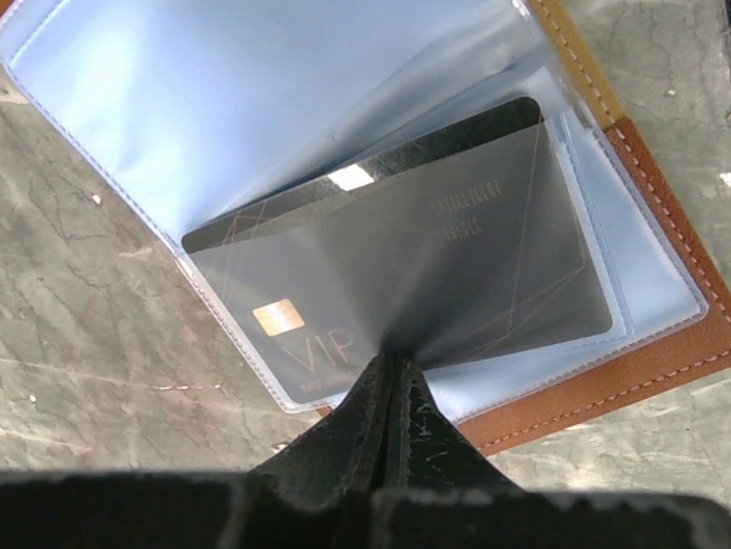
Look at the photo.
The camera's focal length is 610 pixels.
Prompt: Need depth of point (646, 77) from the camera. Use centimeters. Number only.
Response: 11.6

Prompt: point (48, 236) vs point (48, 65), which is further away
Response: point (48, 236)

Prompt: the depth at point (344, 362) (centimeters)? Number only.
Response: 15.1

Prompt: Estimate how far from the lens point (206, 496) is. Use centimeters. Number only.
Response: 3.4

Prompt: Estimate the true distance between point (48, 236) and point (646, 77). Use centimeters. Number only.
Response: 15.1

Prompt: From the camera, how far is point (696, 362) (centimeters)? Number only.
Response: 13.1

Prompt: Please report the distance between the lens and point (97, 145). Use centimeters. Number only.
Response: 13.8

